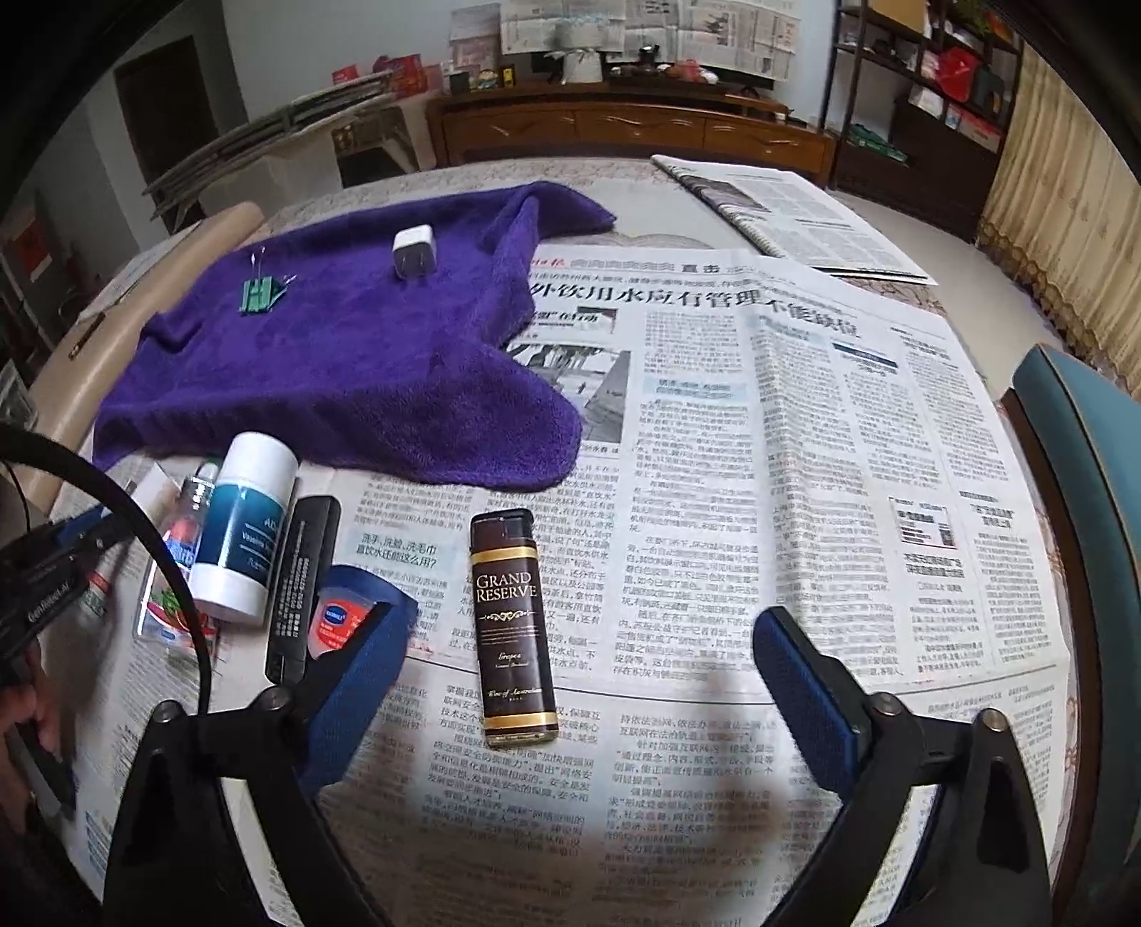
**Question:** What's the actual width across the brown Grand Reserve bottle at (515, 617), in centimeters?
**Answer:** 2.2 cm

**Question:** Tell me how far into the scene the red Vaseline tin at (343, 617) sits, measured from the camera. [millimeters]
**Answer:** 123 mm

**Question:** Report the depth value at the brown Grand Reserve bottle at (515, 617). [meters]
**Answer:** 0.133 m

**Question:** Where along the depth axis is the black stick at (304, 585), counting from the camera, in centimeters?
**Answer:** 13.7 cm

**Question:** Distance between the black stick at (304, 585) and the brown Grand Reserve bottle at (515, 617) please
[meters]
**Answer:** 0.082 m

